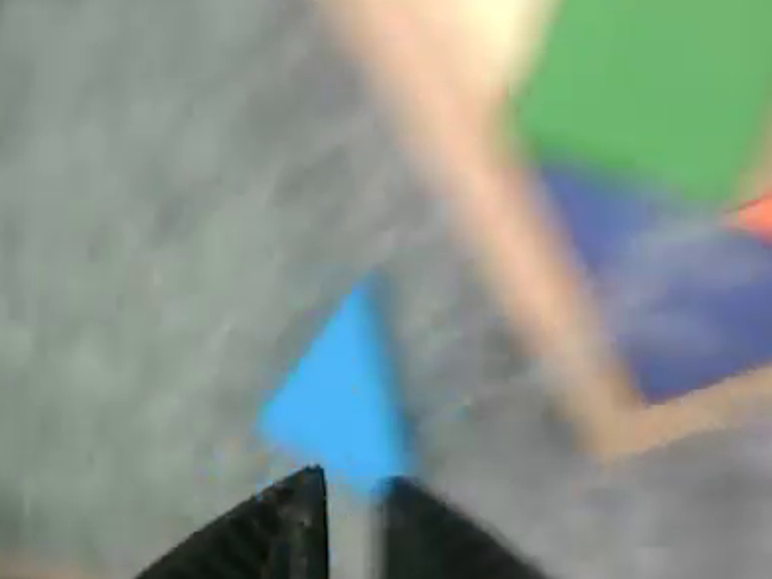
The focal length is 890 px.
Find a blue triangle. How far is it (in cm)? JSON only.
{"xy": [705, 299], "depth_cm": 14.0}
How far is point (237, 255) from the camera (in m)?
0.15
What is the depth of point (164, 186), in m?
0.14
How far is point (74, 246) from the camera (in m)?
0.15
